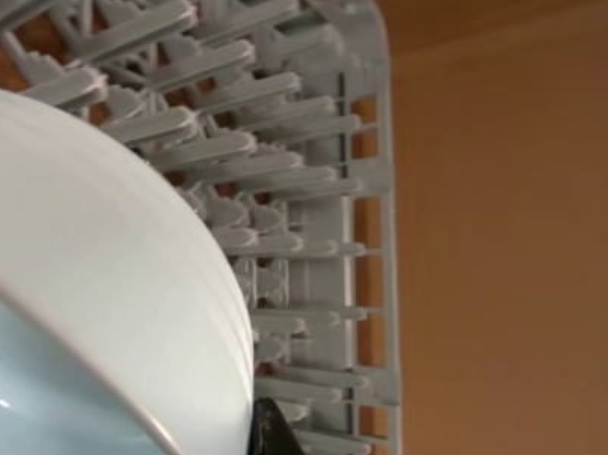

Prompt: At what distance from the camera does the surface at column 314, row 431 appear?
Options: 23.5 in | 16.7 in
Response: 16.7 in

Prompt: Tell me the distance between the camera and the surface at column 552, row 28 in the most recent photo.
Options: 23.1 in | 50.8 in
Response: 23.1 in

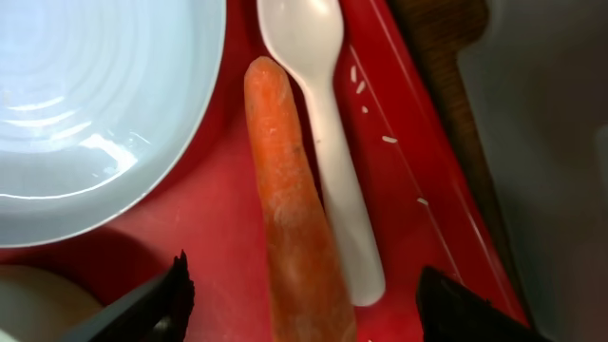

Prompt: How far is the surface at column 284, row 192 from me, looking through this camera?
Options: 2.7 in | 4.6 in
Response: 4.6 in

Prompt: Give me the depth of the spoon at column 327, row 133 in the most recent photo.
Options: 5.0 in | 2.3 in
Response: 5.0 in

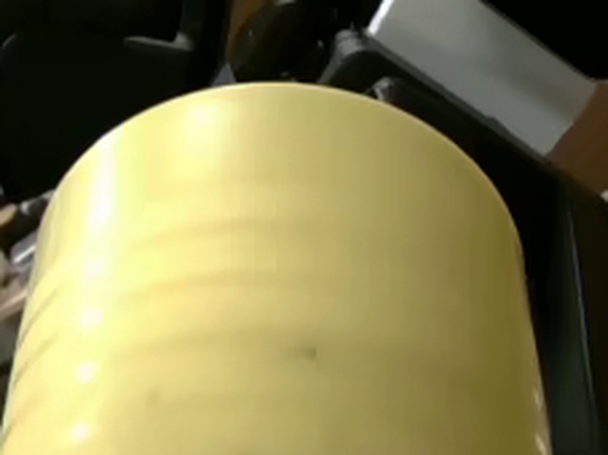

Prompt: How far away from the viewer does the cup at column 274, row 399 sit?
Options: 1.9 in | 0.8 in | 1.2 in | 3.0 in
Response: 3.0 in

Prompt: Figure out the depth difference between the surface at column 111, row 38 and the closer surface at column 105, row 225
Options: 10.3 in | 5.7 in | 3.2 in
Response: 5.7 in

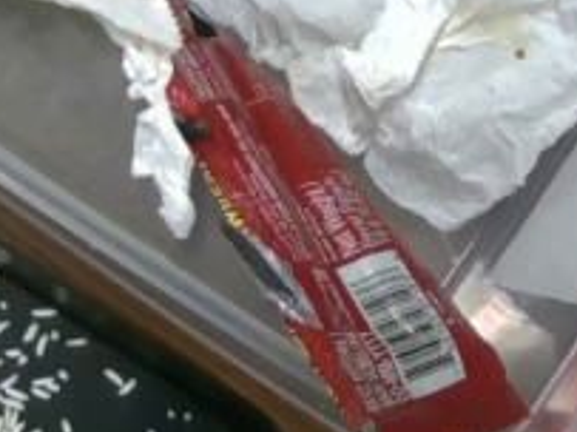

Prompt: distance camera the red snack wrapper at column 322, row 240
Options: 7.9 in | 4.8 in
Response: 7.9 in

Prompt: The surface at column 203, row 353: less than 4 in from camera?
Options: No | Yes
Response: No

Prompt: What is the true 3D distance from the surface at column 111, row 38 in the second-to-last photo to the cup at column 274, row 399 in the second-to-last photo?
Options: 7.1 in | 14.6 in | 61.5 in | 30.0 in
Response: 7.1 in

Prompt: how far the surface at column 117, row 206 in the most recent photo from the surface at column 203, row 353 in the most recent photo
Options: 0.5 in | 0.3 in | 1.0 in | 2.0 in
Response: 2.0 in

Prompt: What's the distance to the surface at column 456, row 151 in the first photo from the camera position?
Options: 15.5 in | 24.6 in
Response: 24.6 in

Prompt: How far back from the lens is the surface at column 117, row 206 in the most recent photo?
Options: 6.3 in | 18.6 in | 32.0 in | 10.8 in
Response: 10.8 in

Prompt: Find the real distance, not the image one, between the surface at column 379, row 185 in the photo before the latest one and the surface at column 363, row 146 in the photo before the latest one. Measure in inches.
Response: 0.2 in

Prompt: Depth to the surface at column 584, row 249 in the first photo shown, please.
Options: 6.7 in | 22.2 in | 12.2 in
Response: 22.2 in

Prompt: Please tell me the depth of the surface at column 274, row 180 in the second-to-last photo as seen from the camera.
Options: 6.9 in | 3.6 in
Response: 3.6 in

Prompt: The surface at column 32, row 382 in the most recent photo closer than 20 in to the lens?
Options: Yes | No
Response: Yes

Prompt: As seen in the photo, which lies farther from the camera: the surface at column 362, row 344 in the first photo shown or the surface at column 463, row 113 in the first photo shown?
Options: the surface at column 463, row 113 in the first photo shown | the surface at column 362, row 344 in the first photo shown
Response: the surface at column 463, row 113 in the first photo shown

